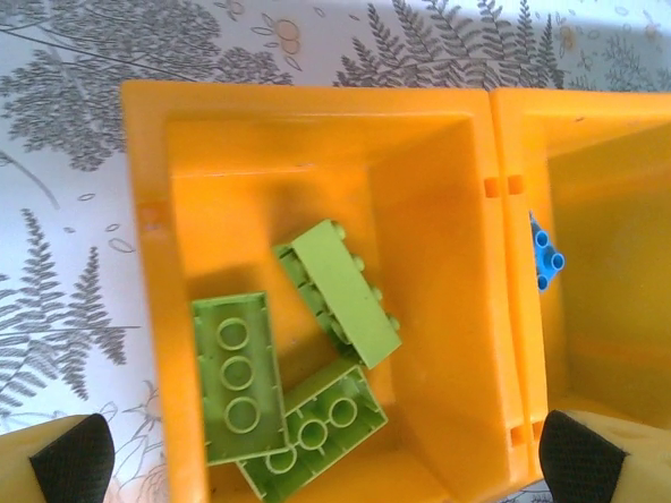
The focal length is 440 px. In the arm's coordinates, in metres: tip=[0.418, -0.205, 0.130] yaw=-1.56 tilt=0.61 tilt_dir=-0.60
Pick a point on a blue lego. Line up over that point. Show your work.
Blue lego: pixel (551, 261)
Spot straight below the gripper: (241, 368)
Error right in the picture ≈ 0.164 m
Error up in the picture ≈ 0.043 m
Picture right, in the arm's axes = (cos(yaw), sin(yaw)) = (cos(-1.56), sin(-1.56)) = (0.011, -1.000)
Picture up, in the arm's axes = (-sin(yaw), cos(yaw)) = (1.000, 0.011)
Move = error right × picture right + error up × picture up = 0.164 × (0.011, -1.000) + 0.043 × (1.000, 0.011) = (0.045, -0.164) m
Target = tip + move = (0.418, -0.205) + (0.045, -0.164) = (0.463, -0.369) m
Distance to move = √(0.045² + (-0.164)²) = 0.170 m
Lined up before the move (within 0.02 m)? 0.170 ≥ 0.02, so no
